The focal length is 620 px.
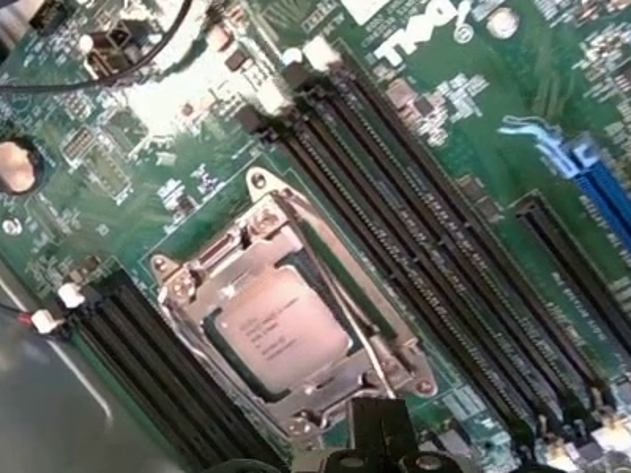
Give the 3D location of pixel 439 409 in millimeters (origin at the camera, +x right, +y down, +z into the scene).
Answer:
(46, 64, 226)

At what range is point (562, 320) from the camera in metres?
0.202

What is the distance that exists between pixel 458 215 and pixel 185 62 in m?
0.107

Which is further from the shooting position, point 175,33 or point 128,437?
point 128,437

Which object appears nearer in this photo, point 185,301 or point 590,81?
point 590,81

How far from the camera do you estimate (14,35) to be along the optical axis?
252 mm

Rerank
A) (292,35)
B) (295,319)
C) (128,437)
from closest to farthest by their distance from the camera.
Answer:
(292,35), (295,319), (128,437)

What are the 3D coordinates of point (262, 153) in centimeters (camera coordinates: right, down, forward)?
(-1.8, -2.9, 21.8)

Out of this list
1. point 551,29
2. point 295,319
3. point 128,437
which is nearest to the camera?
point 551,29

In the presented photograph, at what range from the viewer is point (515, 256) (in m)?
0.201

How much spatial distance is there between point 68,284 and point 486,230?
0.157 metres

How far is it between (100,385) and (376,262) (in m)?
0.141

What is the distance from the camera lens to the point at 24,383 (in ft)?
0.813

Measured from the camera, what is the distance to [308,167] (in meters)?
0.209

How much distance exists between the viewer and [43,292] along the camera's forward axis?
27.0cm

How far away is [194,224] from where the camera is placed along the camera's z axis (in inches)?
9.28

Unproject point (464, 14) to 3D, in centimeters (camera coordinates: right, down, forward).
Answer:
(4.4, -6.6, 18.4)

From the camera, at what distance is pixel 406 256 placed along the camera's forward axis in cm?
20.8

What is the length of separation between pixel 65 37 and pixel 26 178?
58mm

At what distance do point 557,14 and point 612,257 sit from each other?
76mm

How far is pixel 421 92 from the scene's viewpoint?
19.5cm

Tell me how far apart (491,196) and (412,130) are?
0.108 ft
